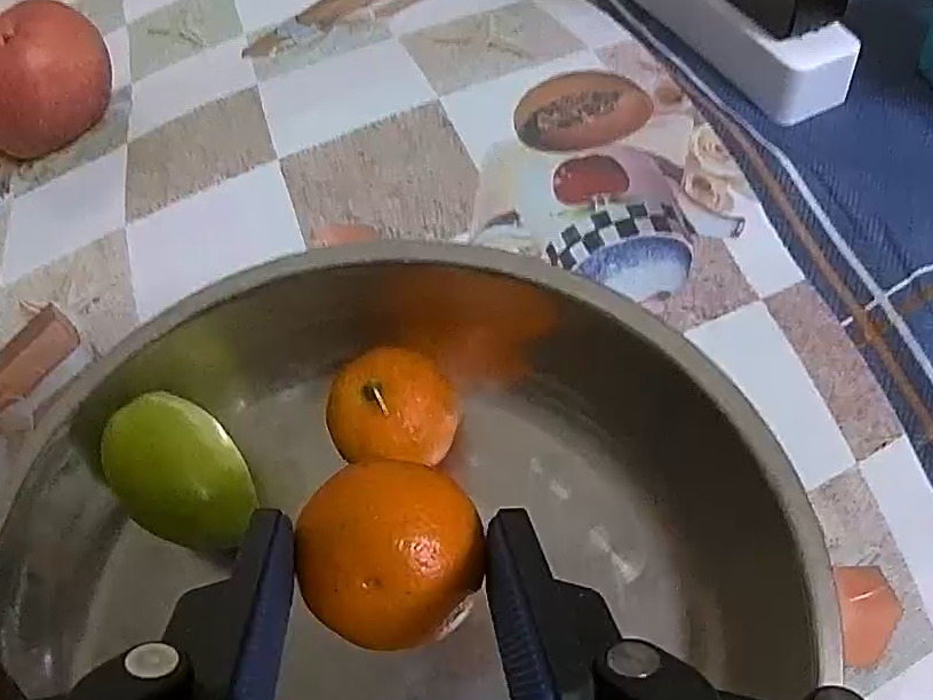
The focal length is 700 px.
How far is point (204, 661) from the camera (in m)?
0.08
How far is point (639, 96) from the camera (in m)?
0.23
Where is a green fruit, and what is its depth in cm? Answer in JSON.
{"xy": [172, 463], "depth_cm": 18.1}
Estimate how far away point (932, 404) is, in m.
0.16
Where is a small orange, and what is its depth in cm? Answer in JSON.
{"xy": [388, 535], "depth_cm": 11.5}
